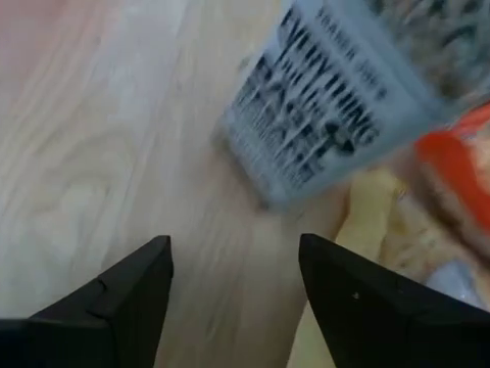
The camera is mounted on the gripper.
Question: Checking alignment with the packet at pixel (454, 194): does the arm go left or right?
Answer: Right

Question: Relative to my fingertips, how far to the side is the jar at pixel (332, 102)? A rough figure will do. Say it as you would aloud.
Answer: Two centimetres to the right

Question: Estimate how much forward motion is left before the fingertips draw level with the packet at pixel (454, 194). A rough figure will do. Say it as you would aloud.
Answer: Three centimetres

